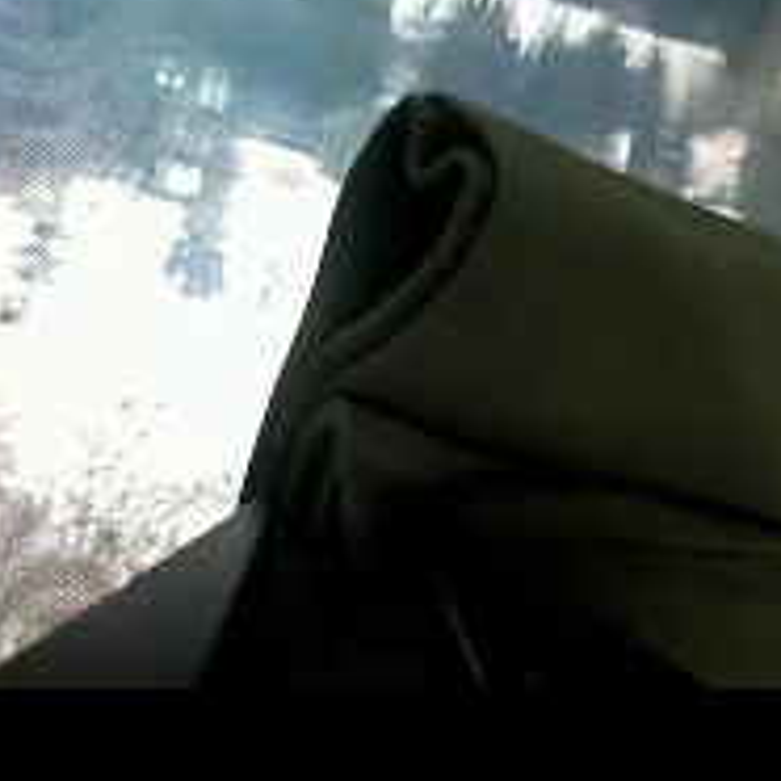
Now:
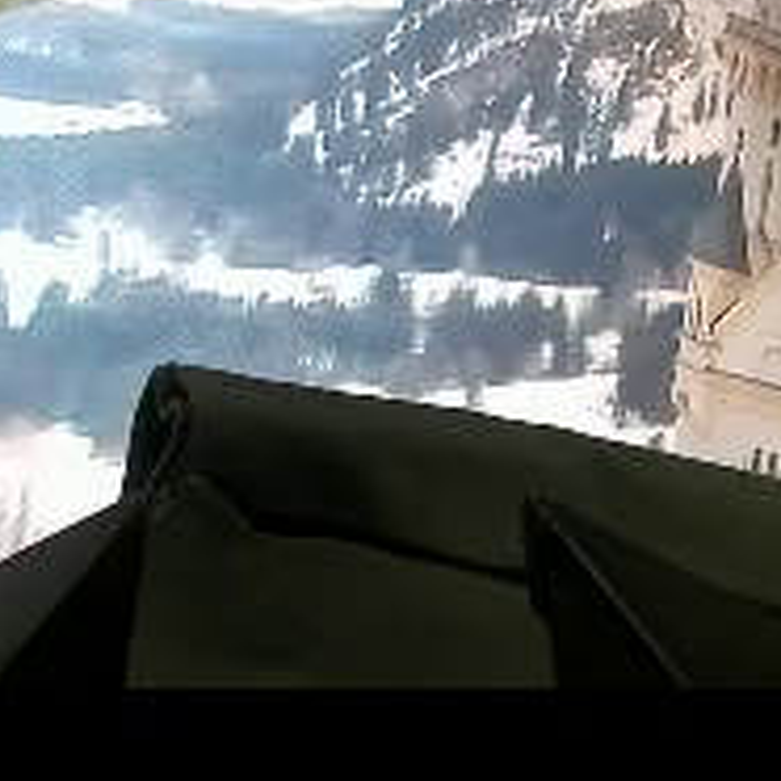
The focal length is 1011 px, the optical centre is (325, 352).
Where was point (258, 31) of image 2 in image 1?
out of view
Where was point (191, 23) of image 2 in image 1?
out of view
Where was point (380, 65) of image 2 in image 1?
out of view
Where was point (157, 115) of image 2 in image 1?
out of view
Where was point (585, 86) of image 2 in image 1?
out of view
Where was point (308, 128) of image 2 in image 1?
out of view
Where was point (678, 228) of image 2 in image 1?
out of view
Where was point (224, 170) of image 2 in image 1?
out of view
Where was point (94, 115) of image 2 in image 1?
out of view
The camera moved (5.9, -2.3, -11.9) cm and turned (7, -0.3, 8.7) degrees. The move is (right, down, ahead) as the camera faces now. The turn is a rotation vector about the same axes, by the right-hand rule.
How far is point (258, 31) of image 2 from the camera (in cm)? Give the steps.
In image 1: out of view, so can't triangulate
Depth ≈ 31.2 cm
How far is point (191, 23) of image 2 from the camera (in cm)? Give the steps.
In image 1: out of view, so can't triangulate
Depth ≈ 30.4 cm
